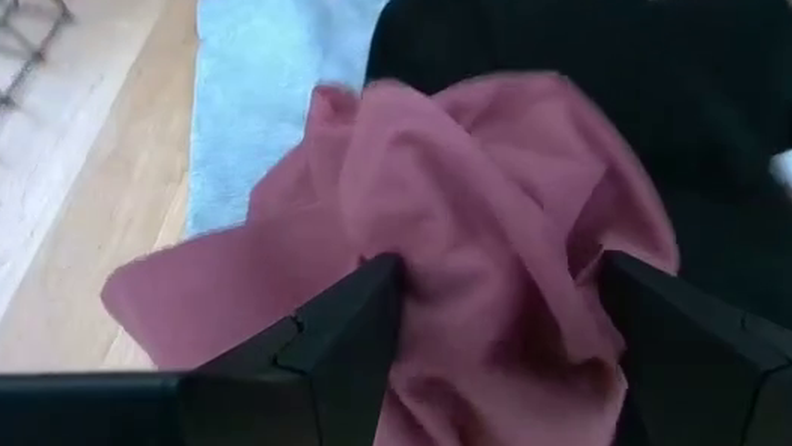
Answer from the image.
The black cloth at pixel (x=699, y=67) would linger in the frame longest under a pan in which direction, left or right?
[1] left
[2] right
[2] right
With sorted(objs, key=lambda o: o.x), would the black cloth at pixel (x=699, y=67) appear before or after a detection at the image's centre column?
[1] after
[2] before
[1] after
